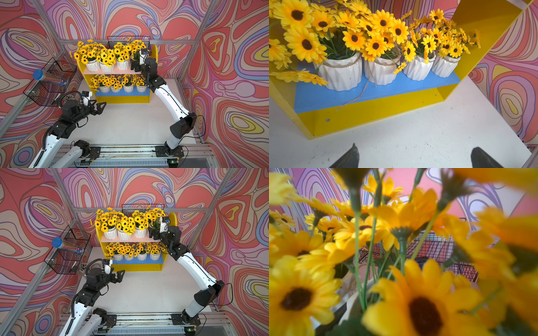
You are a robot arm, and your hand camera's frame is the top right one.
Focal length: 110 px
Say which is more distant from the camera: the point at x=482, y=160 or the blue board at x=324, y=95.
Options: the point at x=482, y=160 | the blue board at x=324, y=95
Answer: the blue board at x=324, y=95
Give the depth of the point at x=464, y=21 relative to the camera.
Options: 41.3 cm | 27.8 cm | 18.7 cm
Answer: 41.3 cm
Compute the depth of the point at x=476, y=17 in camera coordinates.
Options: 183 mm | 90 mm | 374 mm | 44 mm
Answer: 374 mm
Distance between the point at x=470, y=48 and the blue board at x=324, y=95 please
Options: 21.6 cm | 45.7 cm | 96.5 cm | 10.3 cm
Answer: 45.7 cm
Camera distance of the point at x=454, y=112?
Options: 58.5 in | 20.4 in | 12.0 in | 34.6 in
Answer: 20.4 in
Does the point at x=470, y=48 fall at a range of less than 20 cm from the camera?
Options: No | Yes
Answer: No
